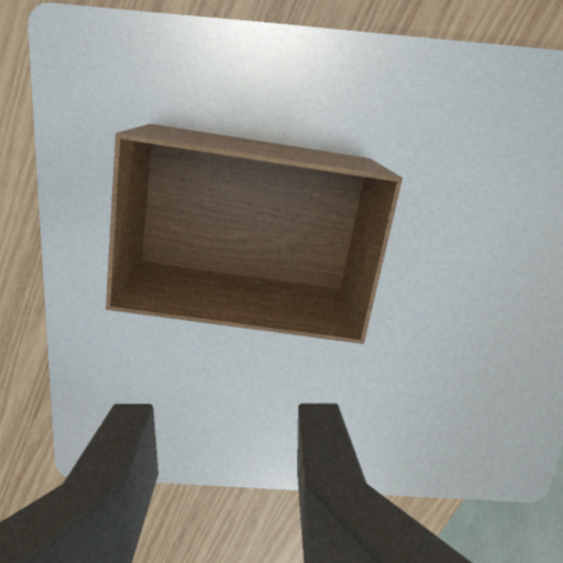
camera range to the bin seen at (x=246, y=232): 36.2 centimeters
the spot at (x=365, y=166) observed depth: 29.4 centimeters
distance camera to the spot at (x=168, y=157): 34.3 centimeters
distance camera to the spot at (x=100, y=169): 34.7 centimeters
